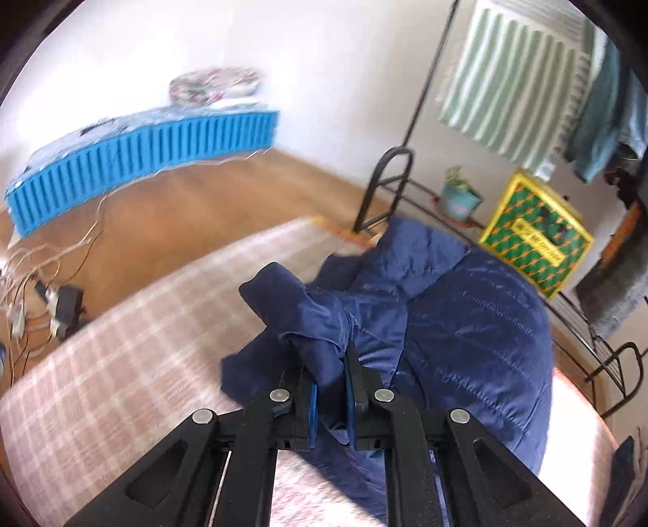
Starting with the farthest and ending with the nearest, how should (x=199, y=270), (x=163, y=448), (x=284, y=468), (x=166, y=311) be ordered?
(x=199, y=270)
(x=166, y=311)
(x=284, y=468)
(x=163, y=448)

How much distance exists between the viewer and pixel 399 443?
0.049 meters

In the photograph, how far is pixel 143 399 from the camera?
13.4 cm

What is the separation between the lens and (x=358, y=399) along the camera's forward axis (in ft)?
0.226

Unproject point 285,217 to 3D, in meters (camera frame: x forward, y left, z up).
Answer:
(0.879, 0.147, 0.229)

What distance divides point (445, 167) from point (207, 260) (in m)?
1.123

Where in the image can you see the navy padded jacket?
[466, 324]

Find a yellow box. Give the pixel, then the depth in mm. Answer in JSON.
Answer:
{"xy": [535, 239], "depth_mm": 530}

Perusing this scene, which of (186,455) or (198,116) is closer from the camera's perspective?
(186,455)

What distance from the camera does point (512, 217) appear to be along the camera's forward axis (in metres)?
0.563

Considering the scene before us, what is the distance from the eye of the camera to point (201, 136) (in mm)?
1150

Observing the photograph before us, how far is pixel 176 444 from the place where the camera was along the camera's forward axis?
0.046 meters

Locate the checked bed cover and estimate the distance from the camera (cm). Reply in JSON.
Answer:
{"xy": [122, 365], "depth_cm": 14.6}

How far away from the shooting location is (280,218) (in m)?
0.869

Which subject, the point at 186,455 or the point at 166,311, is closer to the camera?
the point at 186,455

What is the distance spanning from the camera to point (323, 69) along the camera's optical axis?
43.50 inches

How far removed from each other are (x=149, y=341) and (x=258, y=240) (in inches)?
7.01

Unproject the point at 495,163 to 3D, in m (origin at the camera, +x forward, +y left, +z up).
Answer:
(0.811, -0.740, 0.506)

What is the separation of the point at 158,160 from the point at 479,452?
61.31 inches

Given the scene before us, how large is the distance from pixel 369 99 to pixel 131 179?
1.338 m
